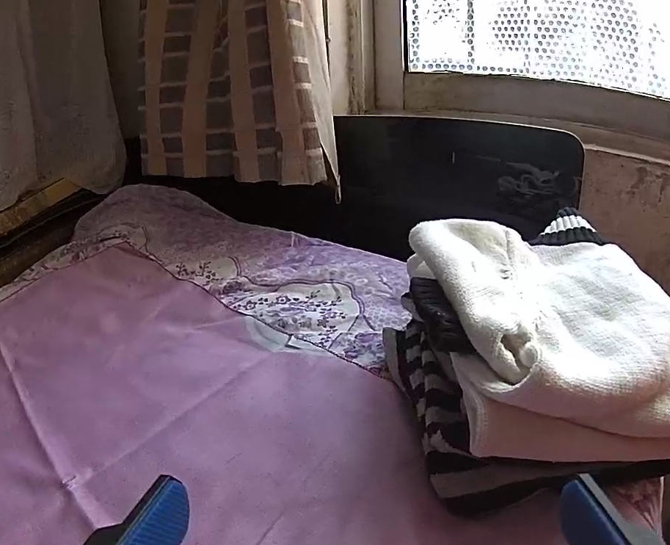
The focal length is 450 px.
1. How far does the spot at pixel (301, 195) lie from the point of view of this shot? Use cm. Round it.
About 66 cm.
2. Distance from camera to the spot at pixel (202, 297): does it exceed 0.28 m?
yes
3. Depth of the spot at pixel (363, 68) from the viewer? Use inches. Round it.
It's roughly 27 in from the lens.
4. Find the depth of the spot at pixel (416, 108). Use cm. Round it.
I'd say 72 cm.
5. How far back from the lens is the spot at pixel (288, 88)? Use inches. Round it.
20 in, roughly.
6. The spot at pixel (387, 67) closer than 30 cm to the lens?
no
